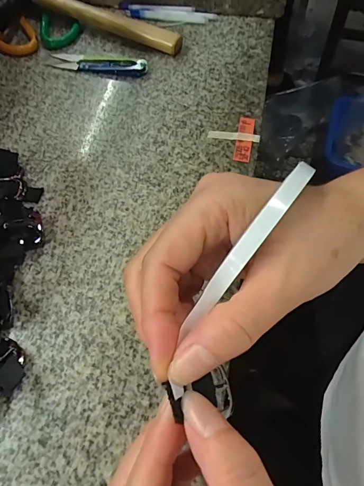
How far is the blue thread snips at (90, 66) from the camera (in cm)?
41.0
